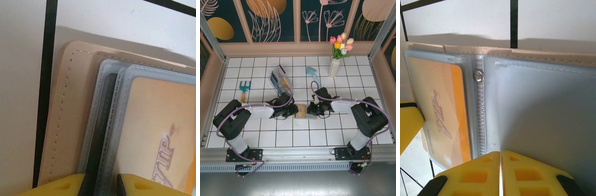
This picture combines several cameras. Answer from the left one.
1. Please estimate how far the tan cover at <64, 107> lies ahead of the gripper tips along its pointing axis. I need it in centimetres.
0.8 centimetres.
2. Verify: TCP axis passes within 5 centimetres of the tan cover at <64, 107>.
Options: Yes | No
Yes
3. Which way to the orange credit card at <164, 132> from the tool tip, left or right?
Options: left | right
right
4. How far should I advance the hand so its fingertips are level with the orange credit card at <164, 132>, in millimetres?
21 millimetres.
